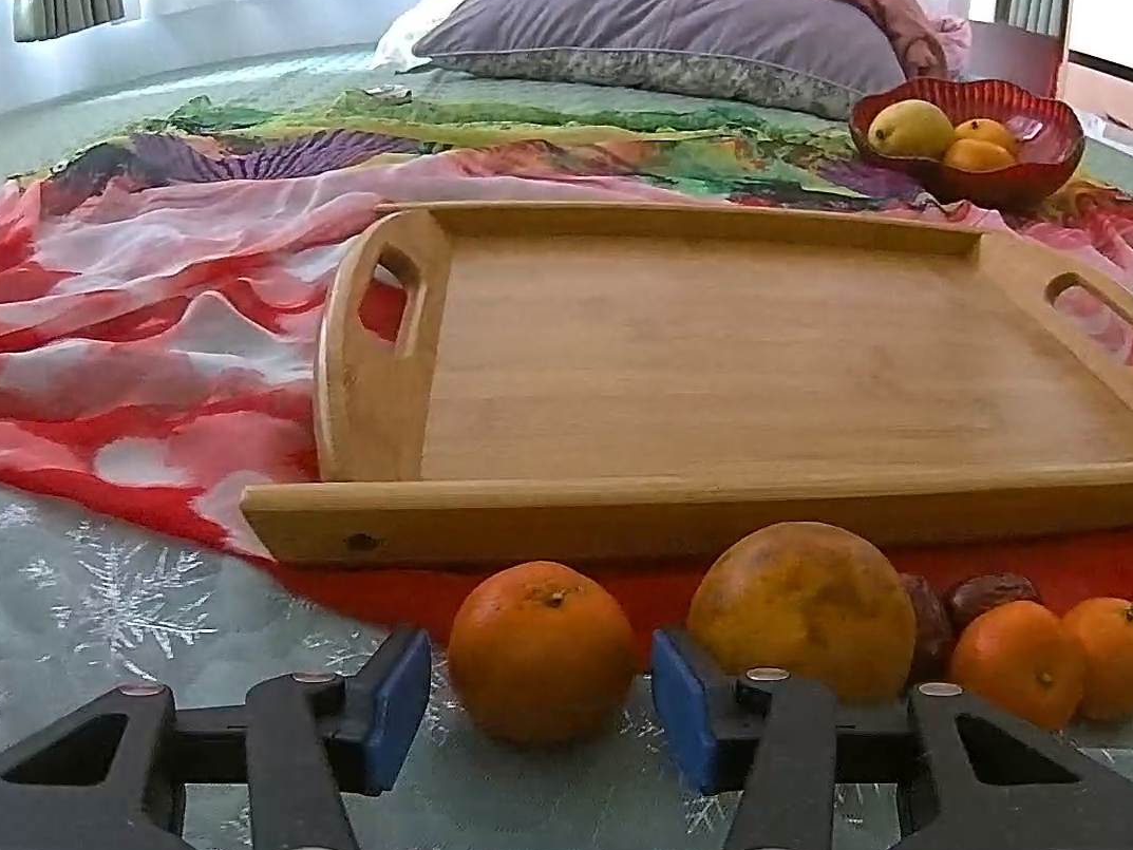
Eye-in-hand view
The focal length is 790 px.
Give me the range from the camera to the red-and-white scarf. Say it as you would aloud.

thirty centimetres

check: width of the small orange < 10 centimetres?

yes

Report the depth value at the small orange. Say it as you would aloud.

fifteen centimetres

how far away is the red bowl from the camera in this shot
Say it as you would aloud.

fifty-four centimetres

